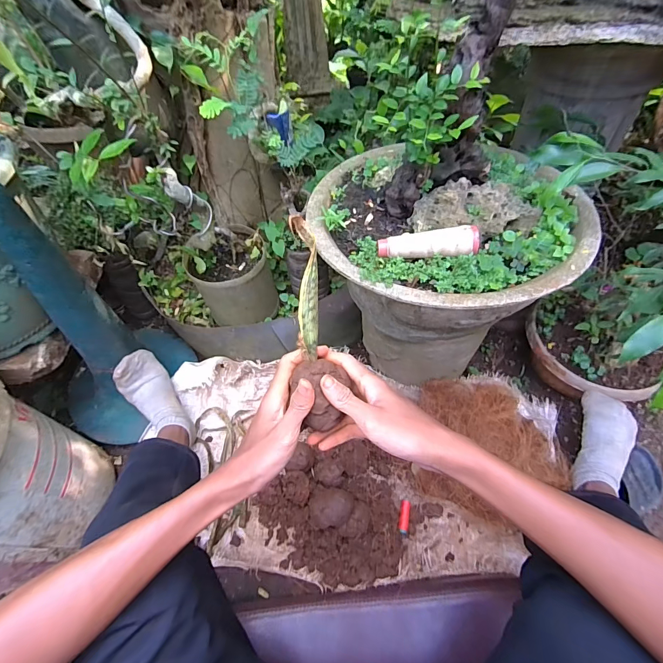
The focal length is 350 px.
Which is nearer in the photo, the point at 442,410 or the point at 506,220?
the point at 506,220

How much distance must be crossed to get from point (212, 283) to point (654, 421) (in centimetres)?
93.3

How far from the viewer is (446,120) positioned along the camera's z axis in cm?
38.4

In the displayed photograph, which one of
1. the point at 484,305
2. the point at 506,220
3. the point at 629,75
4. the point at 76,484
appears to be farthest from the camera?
the point at 76,484

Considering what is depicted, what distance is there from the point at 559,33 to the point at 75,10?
1.965 ft

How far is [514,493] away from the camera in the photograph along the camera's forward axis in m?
0.269

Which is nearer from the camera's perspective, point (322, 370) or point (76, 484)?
point (322, 370)

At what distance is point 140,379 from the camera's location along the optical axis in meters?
0.705

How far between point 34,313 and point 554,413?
979 millimetres

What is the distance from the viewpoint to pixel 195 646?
0.323 meters

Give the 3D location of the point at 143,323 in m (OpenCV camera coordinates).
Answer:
(-0.511, -0.023, 0.963)

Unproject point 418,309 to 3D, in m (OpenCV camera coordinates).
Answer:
(0.107, -0.027, 0.438)

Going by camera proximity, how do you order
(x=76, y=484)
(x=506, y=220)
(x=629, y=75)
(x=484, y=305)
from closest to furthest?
(x=484, y=305) → (x=506, y=220) → (x=629, y=75) → (x=76, y=484)

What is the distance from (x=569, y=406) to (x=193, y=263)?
2.741 ft

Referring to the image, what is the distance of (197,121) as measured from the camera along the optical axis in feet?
2.072

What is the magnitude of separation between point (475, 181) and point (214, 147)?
497 mm

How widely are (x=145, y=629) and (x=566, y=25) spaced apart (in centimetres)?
74.6

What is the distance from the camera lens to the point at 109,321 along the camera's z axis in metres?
0.621

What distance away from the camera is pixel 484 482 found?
27.9 cm

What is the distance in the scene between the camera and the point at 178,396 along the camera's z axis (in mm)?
762

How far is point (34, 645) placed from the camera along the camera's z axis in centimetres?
24.0

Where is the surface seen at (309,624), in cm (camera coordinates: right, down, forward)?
(-3.3, 42.9, 51.7)

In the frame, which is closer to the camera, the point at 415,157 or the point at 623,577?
the point at 623,577
